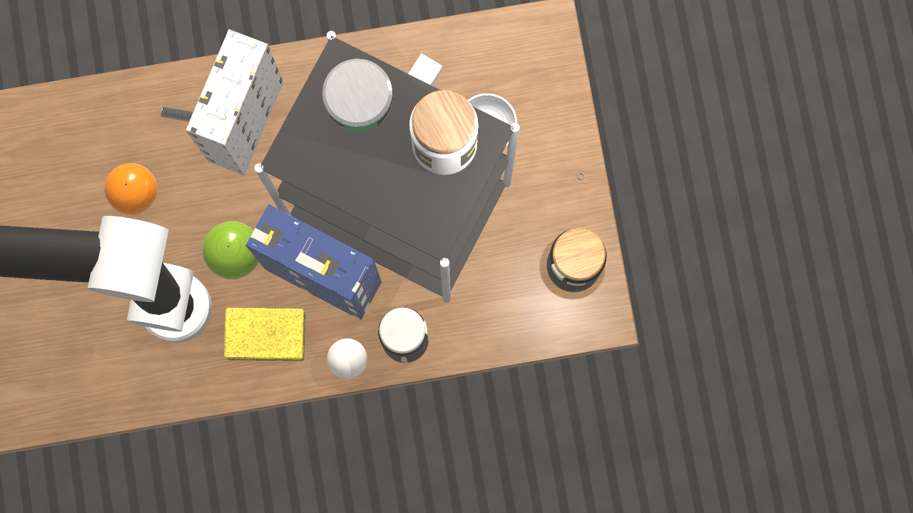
From where the picture was taken, the spot at pixel column 603, row 263 is about 2.24 metres away.
The straight-line distance between the box located at column 314, row 261 and the sponge located at column 264, row 334 is 0.22 metres.
Between the sponge located at column 264, row 334 and the can located at column 357, row 95, the one more in the foreground is the can.
Measured from the camera, the ball located at column 347, row 358 is 2.28 metres away.
The box located at column 314, row 261 sits 2.13 metres from the camera.
